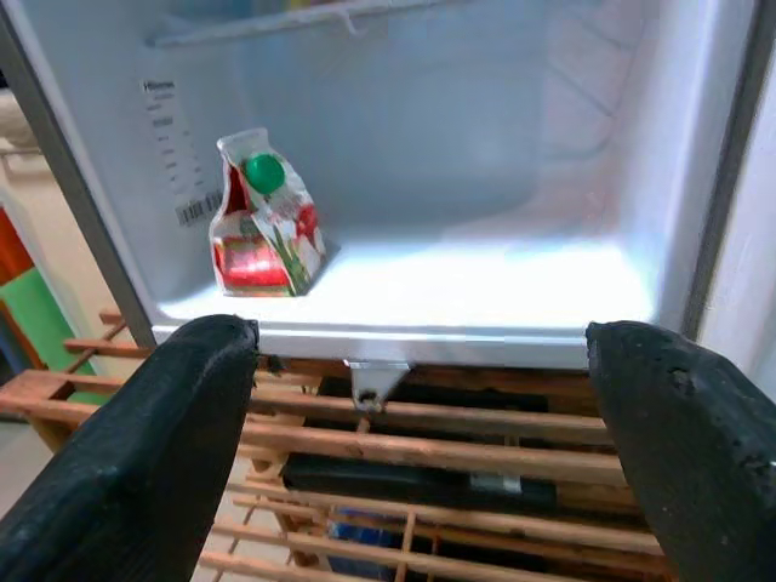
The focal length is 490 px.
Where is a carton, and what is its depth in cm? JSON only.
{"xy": [261, 220], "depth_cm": 34.9}
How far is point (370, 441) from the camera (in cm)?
29.7
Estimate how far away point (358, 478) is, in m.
0.46
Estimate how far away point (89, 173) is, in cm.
32.5
